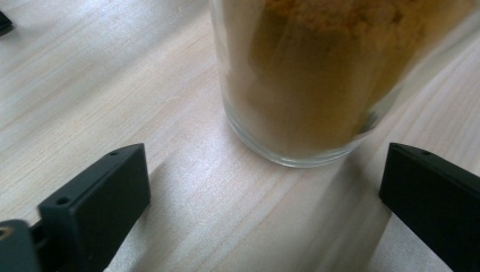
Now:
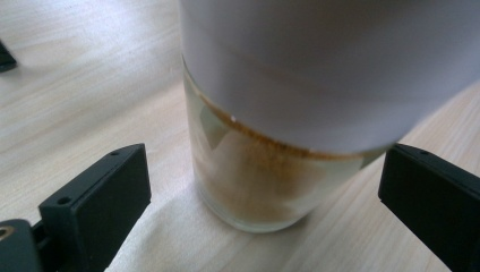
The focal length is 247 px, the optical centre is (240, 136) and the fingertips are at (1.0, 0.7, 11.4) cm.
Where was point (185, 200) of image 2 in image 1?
[218, 144]
